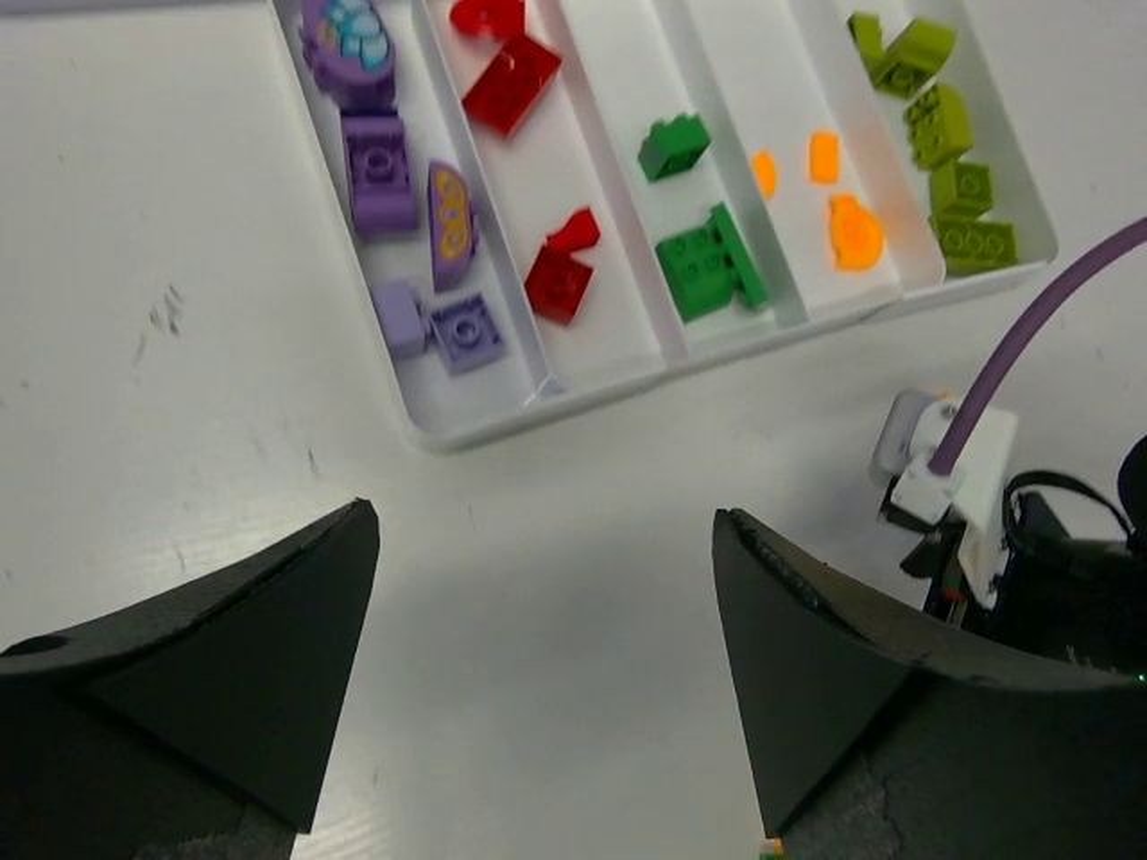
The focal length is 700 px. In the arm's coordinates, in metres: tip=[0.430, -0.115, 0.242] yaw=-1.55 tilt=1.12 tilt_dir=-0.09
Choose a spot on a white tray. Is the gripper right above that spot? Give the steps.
White tray: pixel (771, 72)
Going straight down, the gripper lands at: (461, 564)
Offset right in the image ≈ 0.189 m
Offset up in the image ≈ 0.331 m
Image right, in the arm's axes = (cos(yaw), sin(yaw)) = (cos(-1.55), sin(-1.55)) = (0.021, -1.000)
Image up, in the arm's axes = (-sin(yaw), cos(yaw)) = (1.000, 0.021)
Move = offset right * image right + offset up * image up = 0.189 * (0.021, -1.000) + 0.331 * (1.000, 0.021) = (0.335, -0.182) m
Target = tip + move = (0.430, -0.115) + (0.335, -0.182) = (0.765, -0.297) m
Length of the move = sqrt(0.335^2 + (-0.182)^2) = 0.381 m
Lined up (within 0.02 m)? 0.381 >= 0.02, so no
